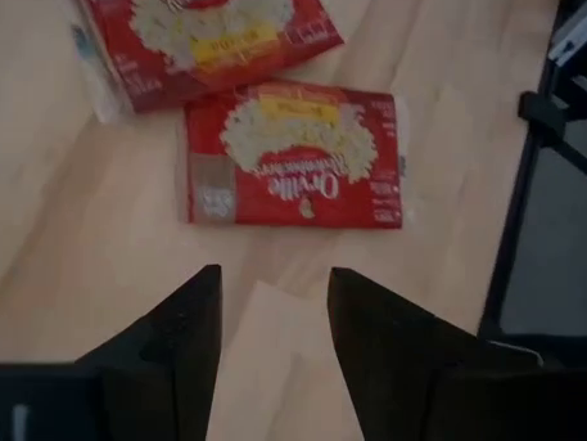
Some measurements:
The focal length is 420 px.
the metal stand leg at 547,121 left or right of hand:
right
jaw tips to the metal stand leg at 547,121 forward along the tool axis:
30.2 cm
